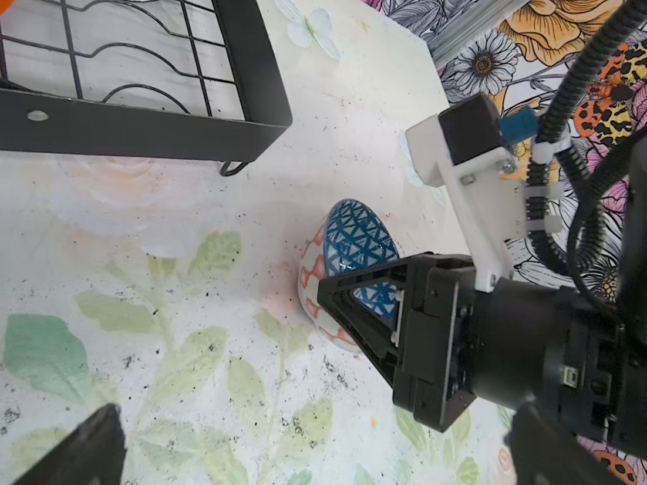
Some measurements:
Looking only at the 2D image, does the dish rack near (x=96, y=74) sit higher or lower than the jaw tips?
higher
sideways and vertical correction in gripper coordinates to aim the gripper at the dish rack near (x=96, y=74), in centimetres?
left by 14.8 cm / up by 4.3 cm
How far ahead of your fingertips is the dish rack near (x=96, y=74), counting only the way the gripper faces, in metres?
approx. 0.208 m
